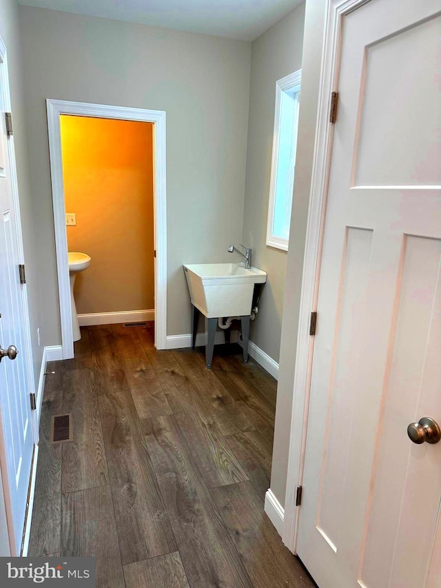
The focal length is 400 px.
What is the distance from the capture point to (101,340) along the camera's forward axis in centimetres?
397

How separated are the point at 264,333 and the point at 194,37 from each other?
2.52 m

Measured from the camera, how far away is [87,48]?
301 centimetres

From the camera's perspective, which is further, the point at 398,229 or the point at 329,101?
the point at 329,101

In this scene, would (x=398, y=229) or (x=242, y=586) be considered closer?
(x=398, y=229)

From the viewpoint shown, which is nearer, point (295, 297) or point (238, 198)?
point (295, 297)

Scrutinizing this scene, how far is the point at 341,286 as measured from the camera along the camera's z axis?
1.29 meters

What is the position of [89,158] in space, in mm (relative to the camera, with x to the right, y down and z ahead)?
(-1333, -1385, 4062)

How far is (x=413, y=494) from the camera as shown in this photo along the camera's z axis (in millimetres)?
1040

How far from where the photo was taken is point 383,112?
3.57 ft

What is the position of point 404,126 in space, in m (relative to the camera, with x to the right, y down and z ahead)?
(0.47, -0.43, 1.03)

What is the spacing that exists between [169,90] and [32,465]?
2.89 meters

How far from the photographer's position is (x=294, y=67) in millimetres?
2775

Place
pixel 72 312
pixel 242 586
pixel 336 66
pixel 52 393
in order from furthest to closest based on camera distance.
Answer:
1. pixel 72 312
2. pixel 52 393
3. pixel 242 586
4. pixel 336 66

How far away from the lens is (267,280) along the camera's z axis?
3.36 m

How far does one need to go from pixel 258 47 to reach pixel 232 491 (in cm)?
331

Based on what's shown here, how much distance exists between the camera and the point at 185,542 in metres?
1.70

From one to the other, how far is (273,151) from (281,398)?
211cm

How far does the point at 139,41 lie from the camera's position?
3119 mm

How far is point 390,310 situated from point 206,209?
8.90 feet

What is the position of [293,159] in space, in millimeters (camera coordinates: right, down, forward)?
(569, -1052, 3115)

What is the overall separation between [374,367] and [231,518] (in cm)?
113

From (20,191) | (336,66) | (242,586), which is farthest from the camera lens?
(20,191)
